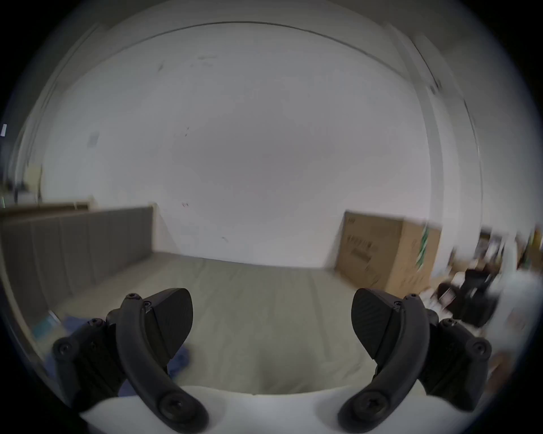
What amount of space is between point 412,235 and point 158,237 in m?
1.723

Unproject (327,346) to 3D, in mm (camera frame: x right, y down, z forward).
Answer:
(194, 453, 425)

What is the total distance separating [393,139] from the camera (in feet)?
3.984

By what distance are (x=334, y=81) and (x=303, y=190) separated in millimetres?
1157

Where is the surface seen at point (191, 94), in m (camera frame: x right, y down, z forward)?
(-0.682, -1.048, 0.993)

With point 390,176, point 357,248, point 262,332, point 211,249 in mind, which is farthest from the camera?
point 390,176

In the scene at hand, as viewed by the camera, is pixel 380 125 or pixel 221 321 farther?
pixel 380 125

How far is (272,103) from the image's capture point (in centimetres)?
108.3

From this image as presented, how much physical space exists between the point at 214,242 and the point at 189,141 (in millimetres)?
804

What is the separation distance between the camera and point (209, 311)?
1.788 feet

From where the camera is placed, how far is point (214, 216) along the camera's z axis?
3.679 feet

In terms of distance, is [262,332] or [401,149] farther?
[401,149]

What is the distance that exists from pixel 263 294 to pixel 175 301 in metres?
0.772

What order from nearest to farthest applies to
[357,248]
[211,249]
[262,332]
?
[262,332]
[357,248]
[211,249]

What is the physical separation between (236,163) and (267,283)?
2.762 ft

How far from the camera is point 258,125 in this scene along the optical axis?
109.5 cm

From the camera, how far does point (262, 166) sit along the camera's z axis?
113.3cm

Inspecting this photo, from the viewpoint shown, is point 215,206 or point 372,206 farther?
point 372,206

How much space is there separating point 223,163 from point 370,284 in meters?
1.283

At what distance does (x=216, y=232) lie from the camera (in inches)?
44.61

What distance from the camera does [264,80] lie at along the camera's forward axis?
1048 mm

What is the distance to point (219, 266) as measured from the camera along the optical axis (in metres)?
1.021

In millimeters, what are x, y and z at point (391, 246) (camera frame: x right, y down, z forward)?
(658, 159, 715)
